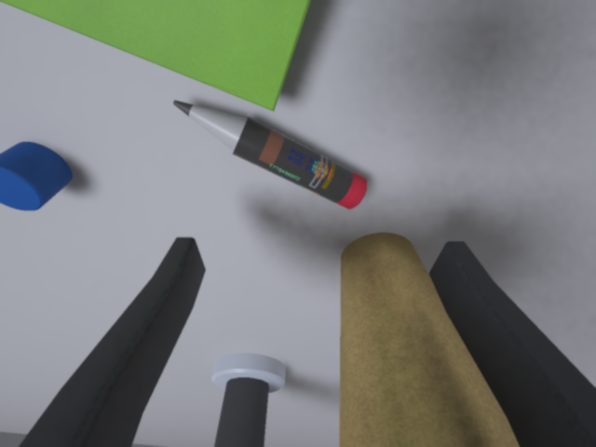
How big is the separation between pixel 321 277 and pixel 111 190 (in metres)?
0.150

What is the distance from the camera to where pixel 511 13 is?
3.75 inches

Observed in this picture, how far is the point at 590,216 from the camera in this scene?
158mm

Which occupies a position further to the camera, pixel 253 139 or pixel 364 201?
pixel 364 201

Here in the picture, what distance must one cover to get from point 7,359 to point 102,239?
13.36 inches

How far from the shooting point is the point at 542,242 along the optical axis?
0.572 feet

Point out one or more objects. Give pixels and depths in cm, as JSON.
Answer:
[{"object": "cylinder", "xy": [31, 176], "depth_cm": 12.4}, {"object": "cup", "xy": [406, 358], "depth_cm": 11.0}, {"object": "marker", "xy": [280, 155], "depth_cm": 11.7}]

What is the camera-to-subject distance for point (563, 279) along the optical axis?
0.660ft

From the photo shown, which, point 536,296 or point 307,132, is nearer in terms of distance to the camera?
point 307,132

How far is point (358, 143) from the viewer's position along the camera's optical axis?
13.1 cm

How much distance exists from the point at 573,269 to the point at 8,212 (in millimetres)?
384

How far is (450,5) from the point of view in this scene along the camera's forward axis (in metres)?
0.094

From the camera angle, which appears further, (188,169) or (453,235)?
(453,235)

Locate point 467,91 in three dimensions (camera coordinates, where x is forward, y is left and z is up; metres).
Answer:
(0.113, -0.072, 0.056)

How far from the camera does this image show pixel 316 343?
0.289 meters

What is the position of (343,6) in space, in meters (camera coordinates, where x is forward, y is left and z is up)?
(0.095, -0.016, 0.077)

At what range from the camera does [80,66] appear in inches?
4.35

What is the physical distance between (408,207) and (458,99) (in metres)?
0.061
